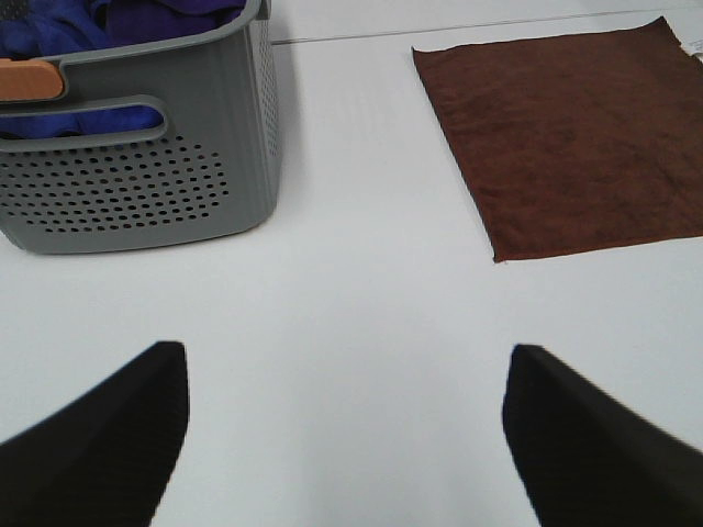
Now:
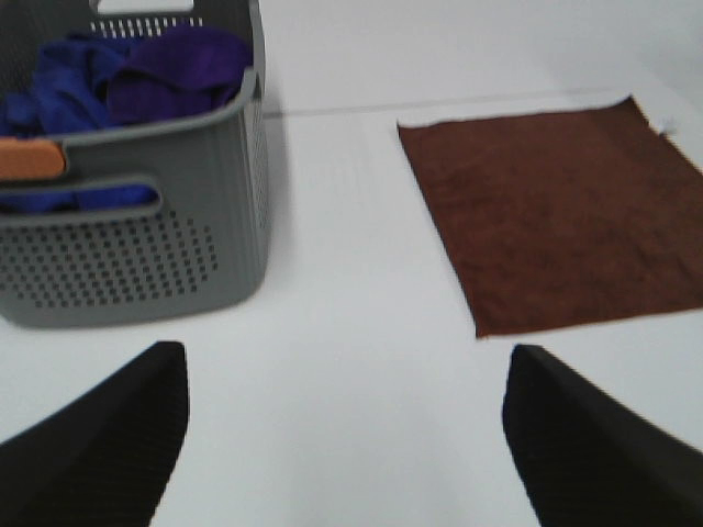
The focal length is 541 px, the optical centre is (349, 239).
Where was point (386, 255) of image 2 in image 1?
[400, 183]
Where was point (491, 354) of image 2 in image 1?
[511, 278]
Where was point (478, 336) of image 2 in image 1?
[496, 261]
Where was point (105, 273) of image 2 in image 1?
[114, 199]
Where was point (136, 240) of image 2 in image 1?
[143, 165]
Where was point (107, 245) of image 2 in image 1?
[113, 170]
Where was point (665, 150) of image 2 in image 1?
[696, 73]
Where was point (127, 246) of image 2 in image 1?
[134, 171]
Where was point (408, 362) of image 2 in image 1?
[423, 289]
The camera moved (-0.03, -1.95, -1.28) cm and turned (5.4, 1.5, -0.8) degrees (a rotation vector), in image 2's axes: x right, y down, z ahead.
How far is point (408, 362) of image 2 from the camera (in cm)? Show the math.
In image 1: (423, 289)
Lens distortion: small
Without the rotation = (423, 289) rotated by (-5.4, -1.5, 0.8) degrees = (408, 342)
Disparity in y = 342 - 362 = -20 px
Pixels from centre = 342 - 239 = 103 px
Depth = (focal length · move down - pixels from centre · move ahead) / disparity = (541 · (-1.95) - 103 · (-1.28)) / (-20) = (-1054.95 - (-131.84)) / (-20) = -923.11 / (-20) = 46.2 cm
